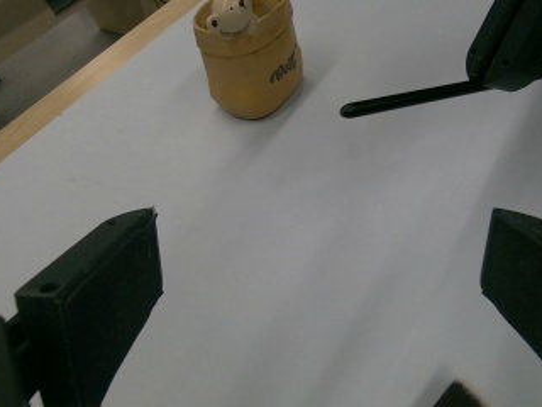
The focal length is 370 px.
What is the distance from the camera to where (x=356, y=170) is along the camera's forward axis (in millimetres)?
259

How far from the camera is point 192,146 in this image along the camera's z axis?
12.34 inches

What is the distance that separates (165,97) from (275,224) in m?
0.197

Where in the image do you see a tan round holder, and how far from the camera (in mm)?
(249, 60), 271 mm

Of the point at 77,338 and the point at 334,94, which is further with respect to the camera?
the point at 334,94

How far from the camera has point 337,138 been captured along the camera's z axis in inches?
11.06

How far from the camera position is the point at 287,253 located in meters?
0.234

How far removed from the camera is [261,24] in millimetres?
258

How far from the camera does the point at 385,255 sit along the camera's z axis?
21.8cm

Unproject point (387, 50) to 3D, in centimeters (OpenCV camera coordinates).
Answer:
(10.5, -13.9, 32.8)

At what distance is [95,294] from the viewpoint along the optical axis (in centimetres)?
6.9

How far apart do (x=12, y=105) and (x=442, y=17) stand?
73.66 inches

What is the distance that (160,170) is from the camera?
30.6 centimetres

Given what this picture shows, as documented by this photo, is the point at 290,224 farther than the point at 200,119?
No

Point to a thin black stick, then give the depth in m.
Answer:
[407,97], 0.145 m

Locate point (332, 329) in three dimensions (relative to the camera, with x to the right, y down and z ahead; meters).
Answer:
(0.034, 0.069, 0.200)

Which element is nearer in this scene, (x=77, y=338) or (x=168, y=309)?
(x=77, y=338)

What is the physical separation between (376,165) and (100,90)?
30.9 centimetres

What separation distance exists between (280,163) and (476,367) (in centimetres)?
17.8
